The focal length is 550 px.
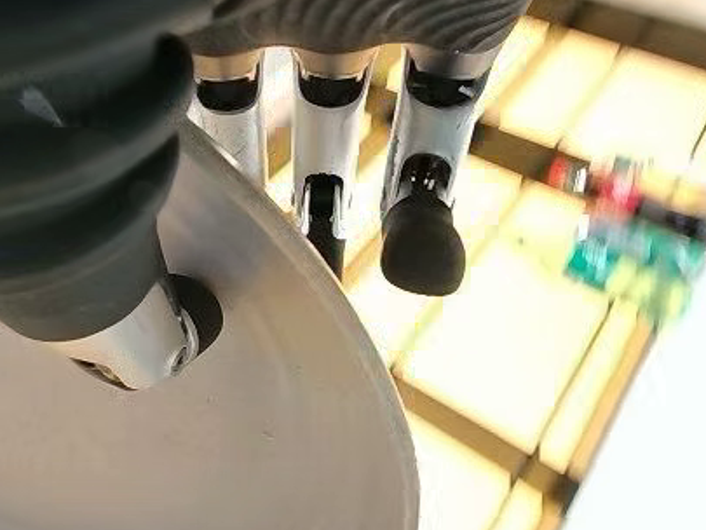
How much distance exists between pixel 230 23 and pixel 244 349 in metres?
0.07

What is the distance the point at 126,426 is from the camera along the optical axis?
0.16 metres

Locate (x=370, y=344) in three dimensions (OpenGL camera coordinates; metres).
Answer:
(0.004, -0.016, -0.113)

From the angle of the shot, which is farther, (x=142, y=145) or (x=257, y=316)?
(x=257, y=316)

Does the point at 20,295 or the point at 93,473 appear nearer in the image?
the point at 20,295

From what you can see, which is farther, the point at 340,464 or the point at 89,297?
the point at 340,464

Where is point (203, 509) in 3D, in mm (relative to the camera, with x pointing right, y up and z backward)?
(-48, -79, -165)

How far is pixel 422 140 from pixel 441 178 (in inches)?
0.47

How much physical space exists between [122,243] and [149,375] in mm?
39

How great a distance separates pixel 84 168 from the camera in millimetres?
58

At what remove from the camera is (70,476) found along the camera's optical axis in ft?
0.55

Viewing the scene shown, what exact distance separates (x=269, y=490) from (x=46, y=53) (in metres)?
0.14

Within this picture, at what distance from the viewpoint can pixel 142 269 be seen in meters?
0.08

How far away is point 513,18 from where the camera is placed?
0.367ft

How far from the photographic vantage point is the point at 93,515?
17.1cm

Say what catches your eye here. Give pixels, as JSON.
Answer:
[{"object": "plate", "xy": [67, 496]}]

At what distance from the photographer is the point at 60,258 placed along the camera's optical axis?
0.06 m

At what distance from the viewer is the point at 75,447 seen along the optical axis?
165 mm
